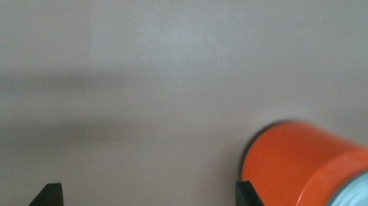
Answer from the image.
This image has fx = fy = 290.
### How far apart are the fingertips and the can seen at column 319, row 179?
0.262m from the fingertips.

